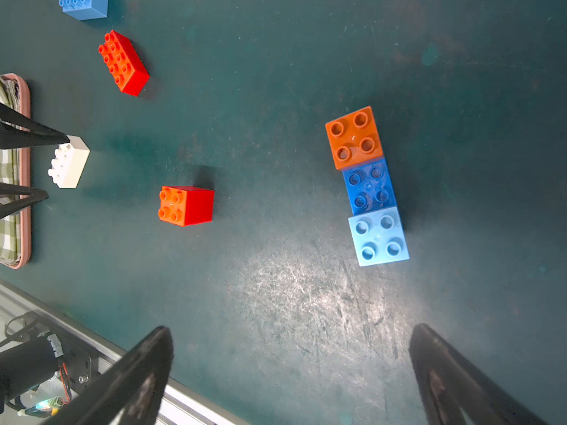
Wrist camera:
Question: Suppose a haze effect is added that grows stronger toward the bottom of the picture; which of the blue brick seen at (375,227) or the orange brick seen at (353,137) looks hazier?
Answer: The blue brick.

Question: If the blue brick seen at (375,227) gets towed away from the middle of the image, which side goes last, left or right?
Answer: Left.

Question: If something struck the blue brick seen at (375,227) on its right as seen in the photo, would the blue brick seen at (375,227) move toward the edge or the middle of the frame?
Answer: The middle.

